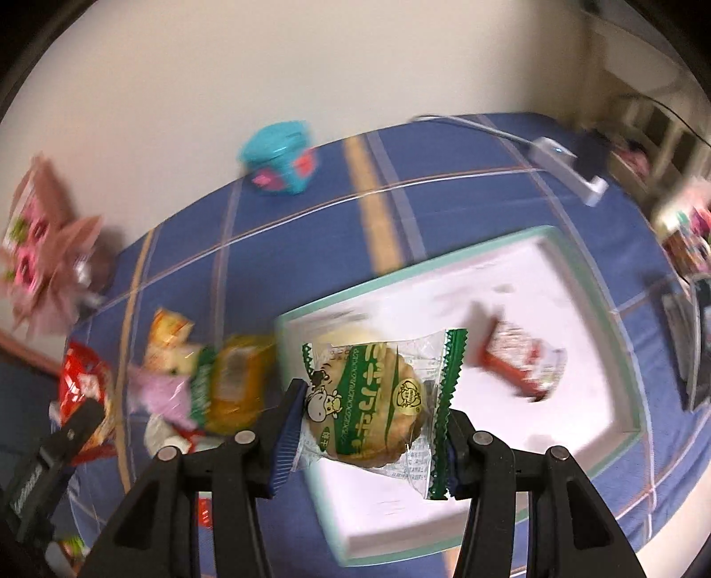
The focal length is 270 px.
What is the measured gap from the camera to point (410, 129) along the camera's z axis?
1.194 feet

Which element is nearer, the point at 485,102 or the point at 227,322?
the point at 227,322

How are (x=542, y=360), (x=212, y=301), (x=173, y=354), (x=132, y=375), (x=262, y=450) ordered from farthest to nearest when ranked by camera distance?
(x=212, y=301), (x=173, y=354), (x=132, y=375), (x=542, y=360), (x=262, y=450)

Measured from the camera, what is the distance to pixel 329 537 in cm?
18.2

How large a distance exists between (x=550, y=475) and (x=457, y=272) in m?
0.220

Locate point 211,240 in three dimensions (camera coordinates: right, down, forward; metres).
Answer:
(-0.220, -0.107, 0.352)

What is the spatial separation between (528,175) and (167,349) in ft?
1.699

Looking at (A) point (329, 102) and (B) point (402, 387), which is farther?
(A) point (329, 102)

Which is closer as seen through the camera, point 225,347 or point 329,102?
point 225,347

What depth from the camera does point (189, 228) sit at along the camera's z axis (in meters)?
0.383

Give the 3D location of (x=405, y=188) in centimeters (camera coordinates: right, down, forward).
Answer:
(5.6, -15.3, 30.9)

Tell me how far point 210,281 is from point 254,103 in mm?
275

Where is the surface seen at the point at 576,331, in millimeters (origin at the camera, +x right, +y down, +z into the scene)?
(210, 19, 205)

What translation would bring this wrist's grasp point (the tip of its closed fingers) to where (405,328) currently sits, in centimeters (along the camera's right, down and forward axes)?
(3.9, -2.2, 11.5)

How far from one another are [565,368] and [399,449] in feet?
0.686

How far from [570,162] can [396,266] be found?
0.981ft

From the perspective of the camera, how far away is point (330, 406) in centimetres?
9.3

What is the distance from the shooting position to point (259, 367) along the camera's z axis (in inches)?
8.94

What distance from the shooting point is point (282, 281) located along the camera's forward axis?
0.960 ft

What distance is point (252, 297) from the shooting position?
0.964ft

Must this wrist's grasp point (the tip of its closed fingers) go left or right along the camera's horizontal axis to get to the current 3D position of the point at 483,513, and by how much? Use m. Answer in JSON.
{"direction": "right", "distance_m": 0.027}

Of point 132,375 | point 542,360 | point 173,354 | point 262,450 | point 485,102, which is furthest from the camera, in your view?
point 485,102

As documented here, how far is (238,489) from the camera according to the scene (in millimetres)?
52

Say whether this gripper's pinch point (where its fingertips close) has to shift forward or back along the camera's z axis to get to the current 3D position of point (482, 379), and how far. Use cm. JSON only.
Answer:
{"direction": "forward", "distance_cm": 8.3}

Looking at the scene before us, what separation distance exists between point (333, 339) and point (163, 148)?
1.420 feet

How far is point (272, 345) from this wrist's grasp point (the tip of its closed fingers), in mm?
134

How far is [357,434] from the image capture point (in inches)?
3.35
